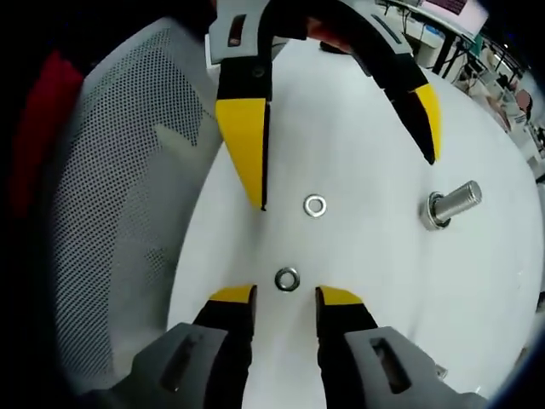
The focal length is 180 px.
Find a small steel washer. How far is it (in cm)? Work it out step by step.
Location: (286, 270)
Opposite edges: (274, 279), (299, 279)
Size in pixels = 299 - 274 = 25 px
Physical size ~ 1.9 cm
Depth = focal length * physical size / size in pixels = 180 * 1.9 / 25 = 13.7 cm
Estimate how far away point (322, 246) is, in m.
0.136
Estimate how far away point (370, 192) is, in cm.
14.5
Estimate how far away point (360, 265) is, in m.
0.128
